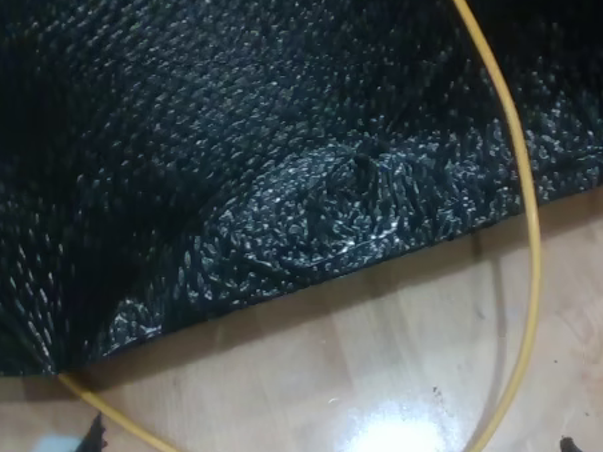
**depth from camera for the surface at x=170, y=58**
47.3 centimeters

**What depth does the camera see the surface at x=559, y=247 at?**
50.9 centimeters

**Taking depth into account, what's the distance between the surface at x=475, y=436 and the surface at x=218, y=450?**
15.3 centimeters

